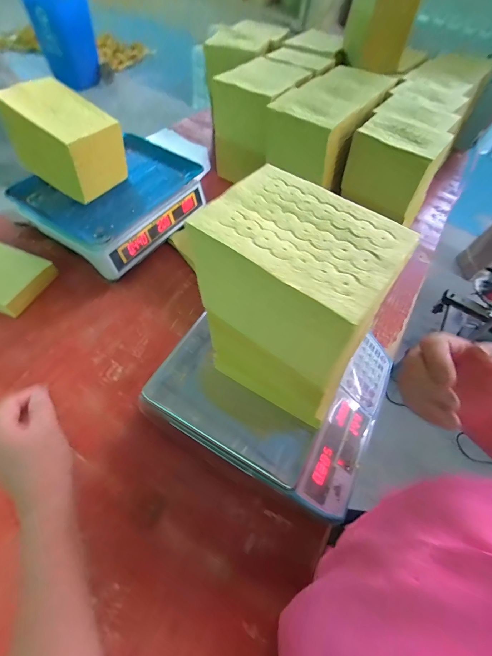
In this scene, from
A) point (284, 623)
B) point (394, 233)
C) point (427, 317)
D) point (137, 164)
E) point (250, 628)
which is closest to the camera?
point (394, 233)

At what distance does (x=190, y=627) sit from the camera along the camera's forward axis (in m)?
0.339

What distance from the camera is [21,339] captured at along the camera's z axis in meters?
0.501

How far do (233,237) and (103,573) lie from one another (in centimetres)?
43.1

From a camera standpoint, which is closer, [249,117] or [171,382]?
[171,382]

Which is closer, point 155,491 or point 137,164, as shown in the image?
point 155,491

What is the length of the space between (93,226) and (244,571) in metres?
0.590

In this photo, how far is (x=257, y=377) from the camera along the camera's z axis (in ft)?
1.180

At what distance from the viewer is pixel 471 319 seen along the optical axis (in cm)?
155.9

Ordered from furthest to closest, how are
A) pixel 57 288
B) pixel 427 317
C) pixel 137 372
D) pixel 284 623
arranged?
pixel 427 317 → pixel 57 288 → pixel 137 372 → pixel 284 623

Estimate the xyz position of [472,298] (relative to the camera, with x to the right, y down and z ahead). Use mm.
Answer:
(1248, -162, 1571)

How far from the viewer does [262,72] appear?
73.5 centimetres

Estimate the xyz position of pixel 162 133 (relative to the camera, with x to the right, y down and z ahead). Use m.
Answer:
(-0.226, -0.524, 0.772)

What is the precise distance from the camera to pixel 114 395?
46.7cm

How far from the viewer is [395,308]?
2.033ft

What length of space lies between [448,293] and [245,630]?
1871 millimetres

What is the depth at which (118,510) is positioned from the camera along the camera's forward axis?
1.271 ft

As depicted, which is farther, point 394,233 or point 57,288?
point 57,288

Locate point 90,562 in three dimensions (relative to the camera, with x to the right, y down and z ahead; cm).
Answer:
(-19.4, 29.2, 35.6)

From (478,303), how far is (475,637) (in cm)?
185.6

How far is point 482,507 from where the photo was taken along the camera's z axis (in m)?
0.214

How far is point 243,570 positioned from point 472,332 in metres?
1.442

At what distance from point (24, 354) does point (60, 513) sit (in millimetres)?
331
